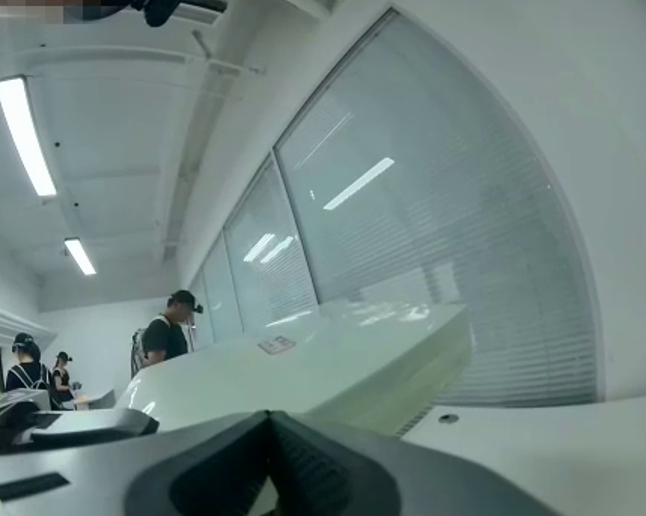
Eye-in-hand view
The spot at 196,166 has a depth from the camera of 9ft.
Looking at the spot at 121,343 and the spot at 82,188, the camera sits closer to the spot at 82,188.
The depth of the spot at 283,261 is 5ft.
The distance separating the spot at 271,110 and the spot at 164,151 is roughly 5ft.
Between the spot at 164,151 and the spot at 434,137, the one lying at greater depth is the spot at 164,151.
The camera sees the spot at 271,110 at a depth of 5ft.
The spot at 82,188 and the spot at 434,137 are 12ft apart.
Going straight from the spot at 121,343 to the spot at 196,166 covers 11ft.
